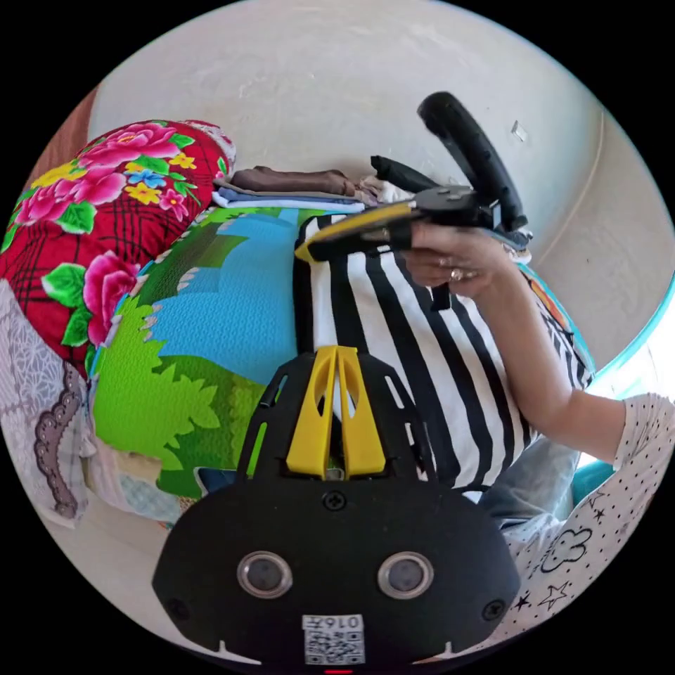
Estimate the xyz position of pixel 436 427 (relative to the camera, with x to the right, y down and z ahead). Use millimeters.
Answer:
(127, 108, 224)

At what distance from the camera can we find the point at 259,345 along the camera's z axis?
0.772ft

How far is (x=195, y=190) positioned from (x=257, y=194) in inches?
7.72

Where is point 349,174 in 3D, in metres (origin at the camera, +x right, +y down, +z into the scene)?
(0.056, -0.876, 0.803)

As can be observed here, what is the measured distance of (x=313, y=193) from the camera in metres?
0.524

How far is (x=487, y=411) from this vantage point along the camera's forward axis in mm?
248

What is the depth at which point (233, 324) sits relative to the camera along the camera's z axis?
0.795 feet

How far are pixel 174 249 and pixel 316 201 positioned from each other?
0.448 meters

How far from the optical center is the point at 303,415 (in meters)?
0.077

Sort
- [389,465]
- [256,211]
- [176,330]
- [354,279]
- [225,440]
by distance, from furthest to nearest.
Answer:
[256,211] > [354,279] > [176,330] > [225,440] > [389,465]

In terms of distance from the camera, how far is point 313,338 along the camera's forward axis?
25.4cm

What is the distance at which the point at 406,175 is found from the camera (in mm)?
591

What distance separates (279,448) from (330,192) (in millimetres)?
708

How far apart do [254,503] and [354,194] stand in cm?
74.4

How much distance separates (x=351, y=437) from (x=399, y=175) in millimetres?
879

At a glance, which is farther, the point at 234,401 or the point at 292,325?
the point at 292,325

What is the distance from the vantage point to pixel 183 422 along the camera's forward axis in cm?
16.1

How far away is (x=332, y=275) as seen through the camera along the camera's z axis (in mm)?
336

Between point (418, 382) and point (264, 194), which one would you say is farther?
point (264, 194)

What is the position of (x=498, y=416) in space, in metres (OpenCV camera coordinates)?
(0.259, 0.119, 0.246)

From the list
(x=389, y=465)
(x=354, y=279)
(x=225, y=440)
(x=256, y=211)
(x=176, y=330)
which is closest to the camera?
(x=389, y=465)

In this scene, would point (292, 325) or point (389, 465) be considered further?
point (292, 325)

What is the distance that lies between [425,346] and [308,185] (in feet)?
1.983
